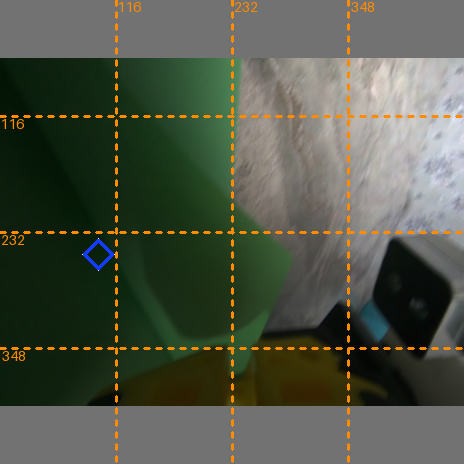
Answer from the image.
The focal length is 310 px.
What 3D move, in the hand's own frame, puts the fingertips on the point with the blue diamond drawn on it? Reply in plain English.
Looks like 1.4 inches to the left, 1.5 inches up and 0.1 inches back.

